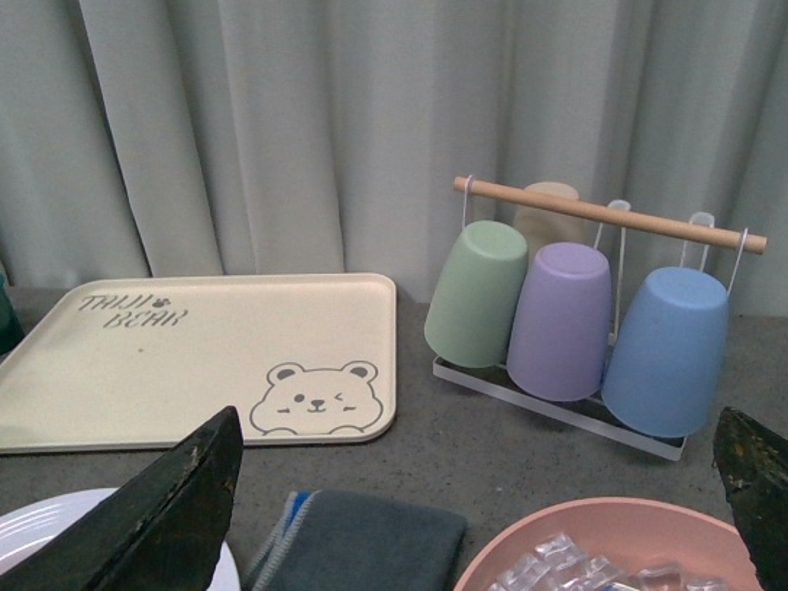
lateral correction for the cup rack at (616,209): right
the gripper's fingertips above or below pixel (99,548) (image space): above
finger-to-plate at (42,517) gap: 409 mm
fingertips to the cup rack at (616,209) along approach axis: 364 mm
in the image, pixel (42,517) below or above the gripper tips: below
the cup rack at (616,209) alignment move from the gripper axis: 151 mm right, 106 mm down
